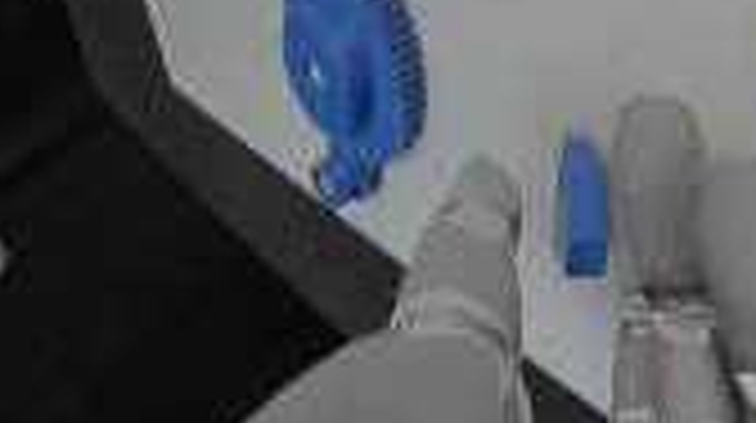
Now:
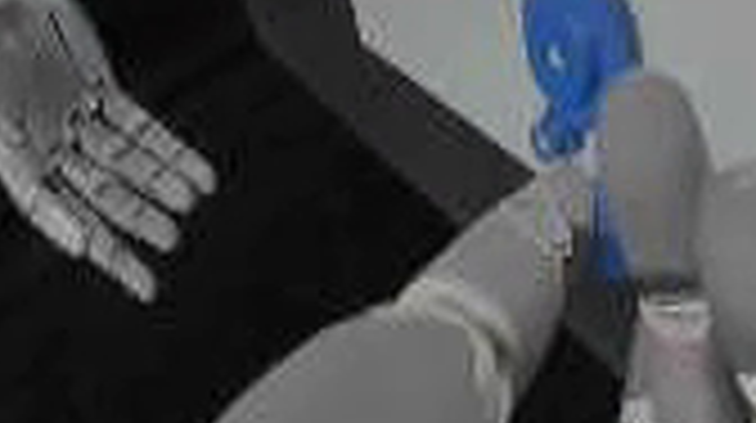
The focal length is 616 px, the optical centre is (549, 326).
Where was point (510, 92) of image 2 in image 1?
[291, 126]
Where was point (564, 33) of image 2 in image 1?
[322, 44]
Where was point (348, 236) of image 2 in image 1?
[213, 299]
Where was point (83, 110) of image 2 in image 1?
out of view
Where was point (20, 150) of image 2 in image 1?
out of view
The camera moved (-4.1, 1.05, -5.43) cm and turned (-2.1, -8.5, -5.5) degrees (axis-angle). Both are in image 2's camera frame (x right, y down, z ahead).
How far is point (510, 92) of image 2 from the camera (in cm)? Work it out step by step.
Same point in image 1: (291, 126)
Lens distortion: too large to triangulate
Depth ≈ 30.8 cm
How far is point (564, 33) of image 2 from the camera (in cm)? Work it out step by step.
Same point in image 1: (322, 44)
Lens distortion: too large to triangulate
Depth ≈ 22.7 cm
